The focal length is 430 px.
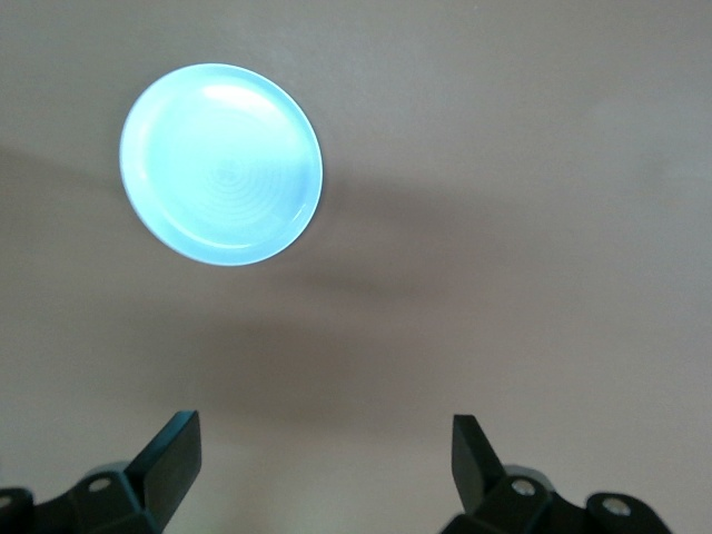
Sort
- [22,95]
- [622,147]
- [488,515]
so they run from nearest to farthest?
[488,515]
[22,95]
[622,147]

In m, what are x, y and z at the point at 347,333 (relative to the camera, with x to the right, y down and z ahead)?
(-0.012, 0.071, 0.474)

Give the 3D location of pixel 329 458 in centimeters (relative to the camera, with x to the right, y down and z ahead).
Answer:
(-3.6, 23.4, 52.7)

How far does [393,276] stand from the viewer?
17.97 inches

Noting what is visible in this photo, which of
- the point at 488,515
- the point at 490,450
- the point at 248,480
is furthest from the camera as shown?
the point at 248,480

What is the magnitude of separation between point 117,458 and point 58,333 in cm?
17.1

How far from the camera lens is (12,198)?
41.2cm

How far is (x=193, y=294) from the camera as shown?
0.452 meters

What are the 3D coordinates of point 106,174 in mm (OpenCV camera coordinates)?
(-242, -91, 410)

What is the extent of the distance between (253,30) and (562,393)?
0.513m

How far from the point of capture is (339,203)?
430 mm

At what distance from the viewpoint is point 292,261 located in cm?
44.6

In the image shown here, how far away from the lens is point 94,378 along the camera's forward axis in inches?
18.79

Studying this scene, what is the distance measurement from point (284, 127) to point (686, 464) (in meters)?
0.653

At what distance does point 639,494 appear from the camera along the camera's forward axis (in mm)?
573

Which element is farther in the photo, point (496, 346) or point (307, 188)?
point (496, 346)

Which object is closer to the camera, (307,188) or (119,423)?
(307,188)

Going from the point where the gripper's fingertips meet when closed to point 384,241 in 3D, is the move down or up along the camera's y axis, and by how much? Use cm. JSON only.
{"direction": "up", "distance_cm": 8.7}

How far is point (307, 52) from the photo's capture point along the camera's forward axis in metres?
0.385

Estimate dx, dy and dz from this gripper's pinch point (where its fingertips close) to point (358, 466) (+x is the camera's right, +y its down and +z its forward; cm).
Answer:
(1.1, 18.7, 36.9)

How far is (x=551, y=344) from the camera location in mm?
492

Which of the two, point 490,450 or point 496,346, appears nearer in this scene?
point 490,450

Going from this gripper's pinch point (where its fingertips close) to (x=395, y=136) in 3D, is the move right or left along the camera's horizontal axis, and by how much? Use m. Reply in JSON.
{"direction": "right", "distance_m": 0.046}

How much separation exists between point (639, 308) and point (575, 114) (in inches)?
9.21

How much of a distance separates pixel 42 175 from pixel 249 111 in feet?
0.684

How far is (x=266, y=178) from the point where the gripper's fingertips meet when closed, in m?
0.303

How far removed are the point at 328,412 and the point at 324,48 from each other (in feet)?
1.268
